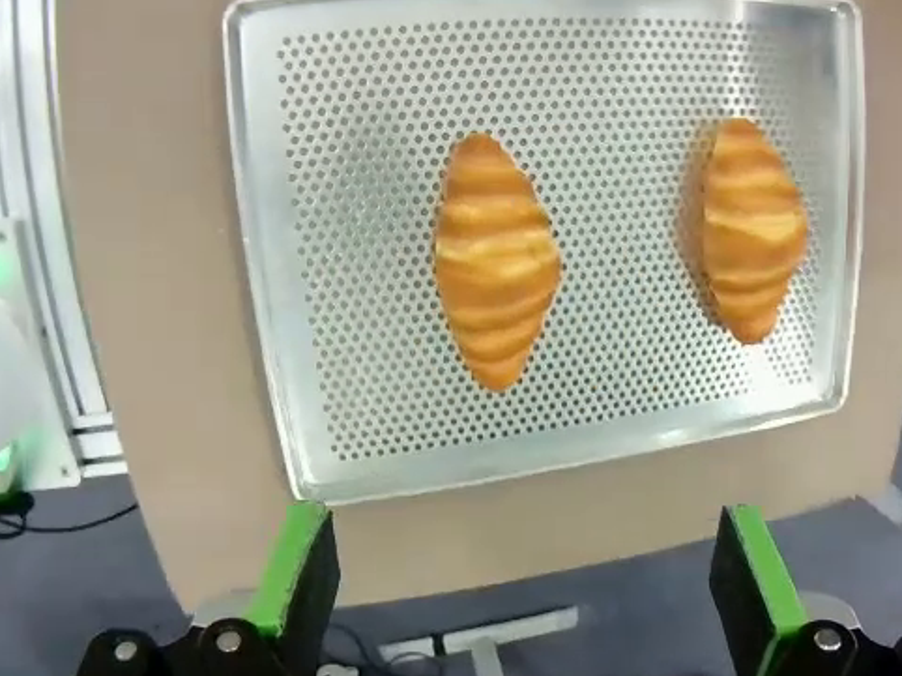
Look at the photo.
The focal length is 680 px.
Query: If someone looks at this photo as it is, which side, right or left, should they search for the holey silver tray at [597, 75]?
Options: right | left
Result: right
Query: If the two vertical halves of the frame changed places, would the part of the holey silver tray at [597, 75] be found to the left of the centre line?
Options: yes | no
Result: yes
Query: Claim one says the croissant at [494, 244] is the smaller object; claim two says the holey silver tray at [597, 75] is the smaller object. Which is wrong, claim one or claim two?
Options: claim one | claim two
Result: claim two
